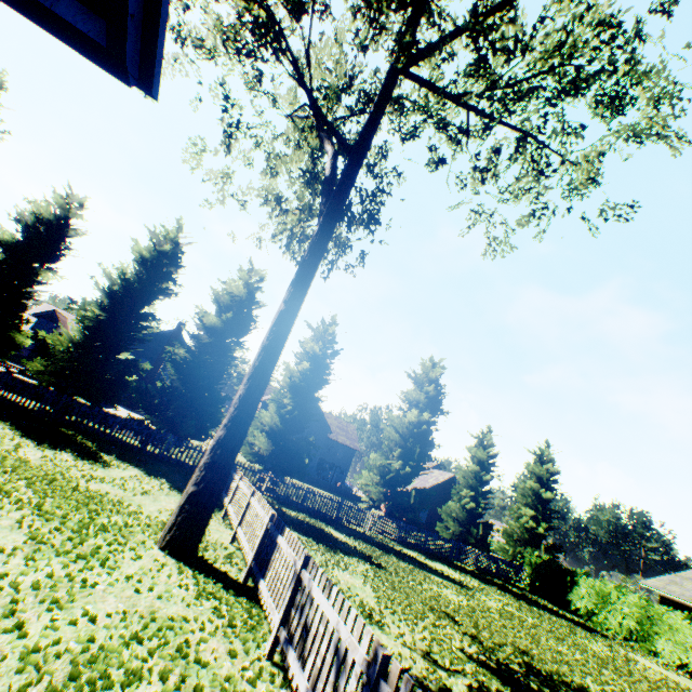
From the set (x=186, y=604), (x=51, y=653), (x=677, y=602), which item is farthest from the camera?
(x=677, y=602)

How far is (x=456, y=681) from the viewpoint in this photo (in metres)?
6.86

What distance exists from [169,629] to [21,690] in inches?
78.2

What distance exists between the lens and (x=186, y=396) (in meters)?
19.1

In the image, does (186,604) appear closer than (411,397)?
Yes

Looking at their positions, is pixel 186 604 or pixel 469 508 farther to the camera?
pixel 469 508

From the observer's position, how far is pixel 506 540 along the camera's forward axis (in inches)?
1179

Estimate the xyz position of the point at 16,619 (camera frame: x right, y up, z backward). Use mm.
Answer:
(-3721, -3085, -3910)

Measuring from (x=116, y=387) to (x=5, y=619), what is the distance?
16.7m

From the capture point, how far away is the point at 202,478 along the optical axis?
7.70 m

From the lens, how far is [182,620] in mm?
5121

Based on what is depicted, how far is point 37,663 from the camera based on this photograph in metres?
3.42

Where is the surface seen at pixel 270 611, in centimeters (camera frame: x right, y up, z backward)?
(-124, -439, -572)

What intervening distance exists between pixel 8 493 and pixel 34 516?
3.26ft

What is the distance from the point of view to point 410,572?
15102mm

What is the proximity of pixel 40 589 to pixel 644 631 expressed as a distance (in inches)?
1159

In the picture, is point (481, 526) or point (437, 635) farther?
point (481, 526)

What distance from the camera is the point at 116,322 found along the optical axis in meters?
18.9

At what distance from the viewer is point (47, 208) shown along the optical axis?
56.3 feet

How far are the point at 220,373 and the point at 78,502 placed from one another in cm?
1233

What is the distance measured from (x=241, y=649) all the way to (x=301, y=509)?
15500 mm

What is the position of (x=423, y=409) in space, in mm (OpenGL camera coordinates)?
(5876, -4807, -26297)

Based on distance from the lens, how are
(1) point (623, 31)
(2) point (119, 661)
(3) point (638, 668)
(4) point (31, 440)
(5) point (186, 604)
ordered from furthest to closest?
(3) point (638, 668)
(4) point (31, 440)
(1) point (623, 31)
(5) point (186, 604)
(2) point (119, 661)
